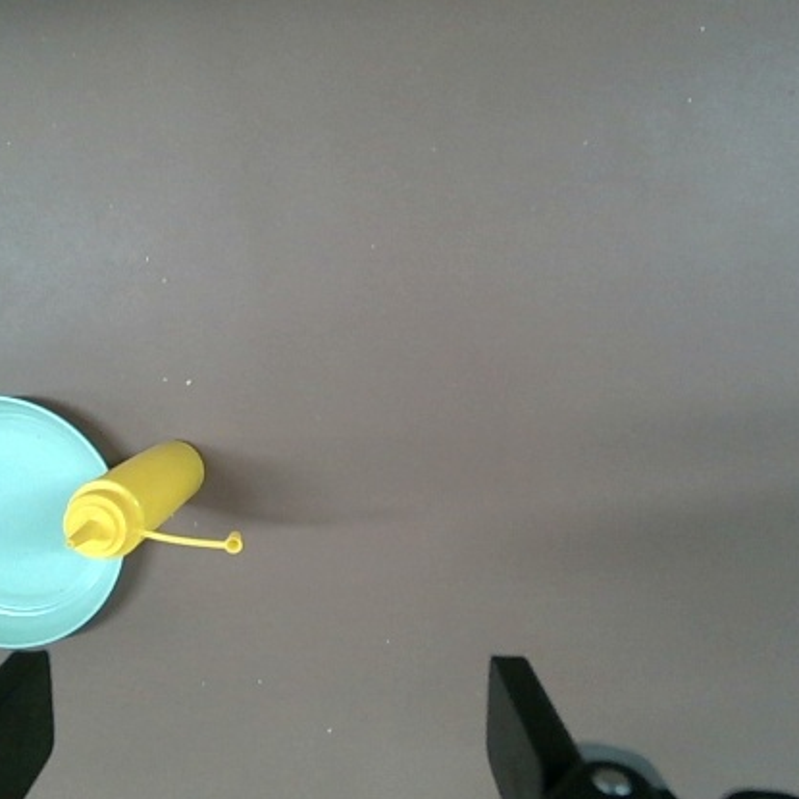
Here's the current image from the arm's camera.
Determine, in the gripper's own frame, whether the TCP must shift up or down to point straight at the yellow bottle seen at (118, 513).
down
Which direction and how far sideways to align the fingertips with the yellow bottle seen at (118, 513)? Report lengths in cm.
10.5 left
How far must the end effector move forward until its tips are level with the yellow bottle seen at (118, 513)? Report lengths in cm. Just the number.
25.7
